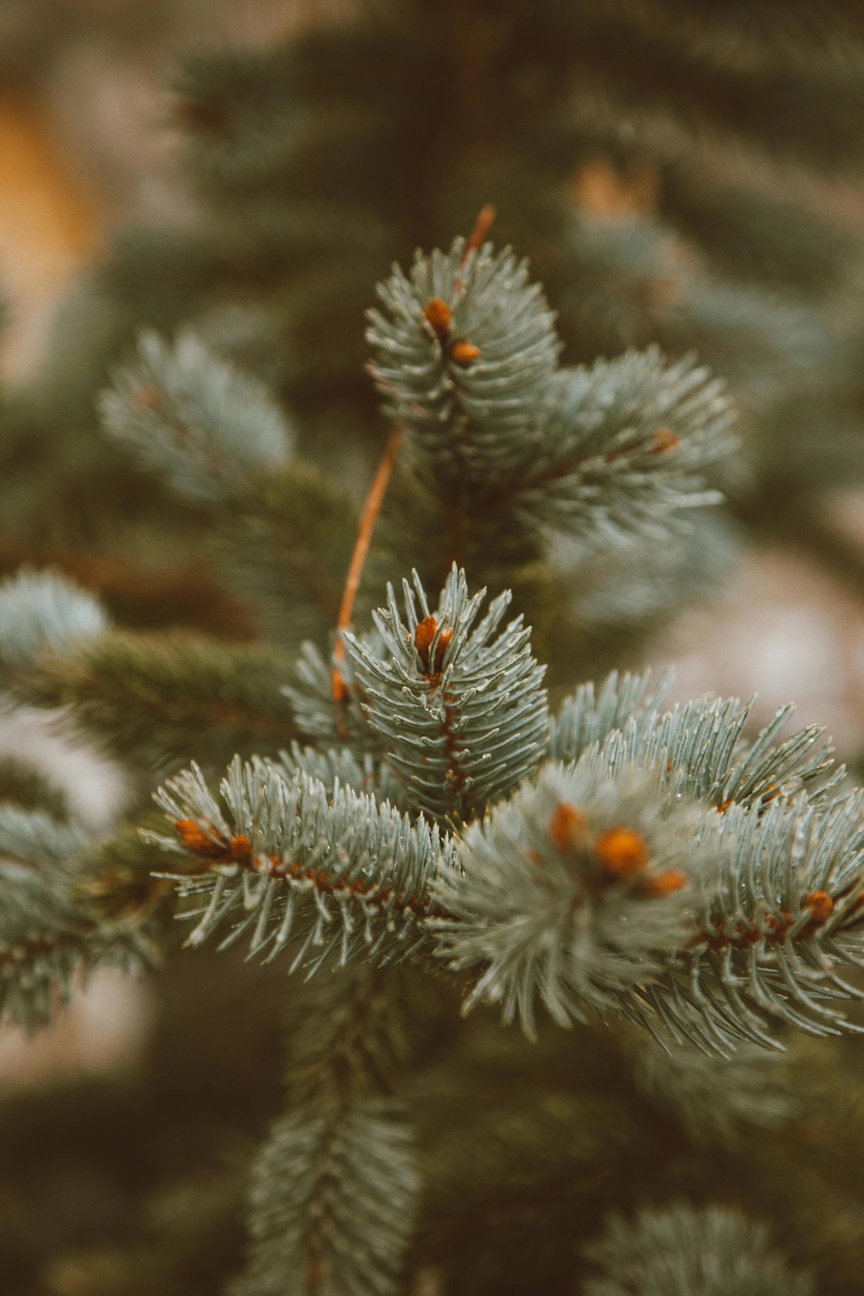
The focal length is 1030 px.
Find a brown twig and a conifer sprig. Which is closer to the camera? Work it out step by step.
Brown twig: at (361, 553), depth ≈ 31.2 cm
Conifer sprig: at (301, 866), depth ≈ 21.3 cm
Depths: 21.3 < 31.2
Closer to the camera: conifer sprig
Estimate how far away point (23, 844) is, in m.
0.29
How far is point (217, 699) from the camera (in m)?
0.33
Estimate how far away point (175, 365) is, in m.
0.37
